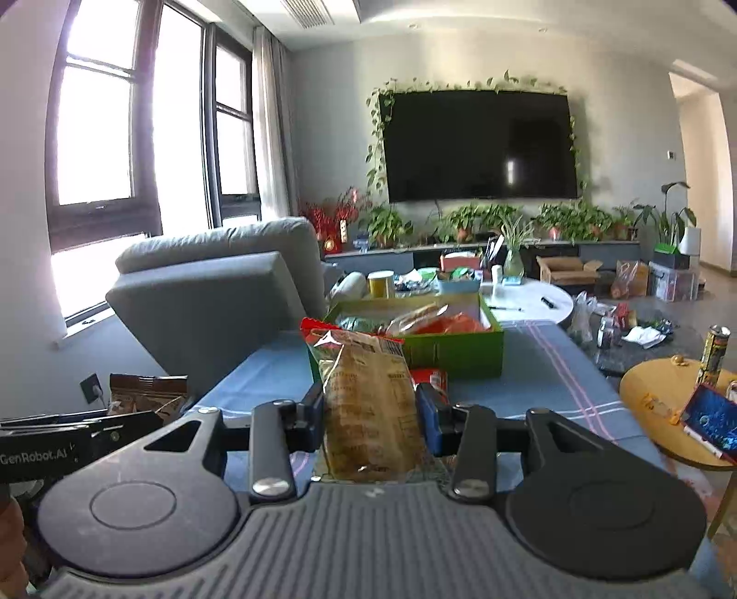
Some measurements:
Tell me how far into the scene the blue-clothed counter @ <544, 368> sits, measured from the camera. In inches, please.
I'd estimate 16.5 in.
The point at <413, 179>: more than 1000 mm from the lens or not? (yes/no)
Yes.
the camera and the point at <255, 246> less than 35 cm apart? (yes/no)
No.
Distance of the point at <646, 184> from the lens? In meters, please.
That's 2.125 m.
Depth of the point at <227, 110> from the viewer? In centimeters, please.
It's roughly 185.5 cm from the lens.
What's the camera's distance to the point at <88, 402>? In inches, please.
32.8 in from the camera.
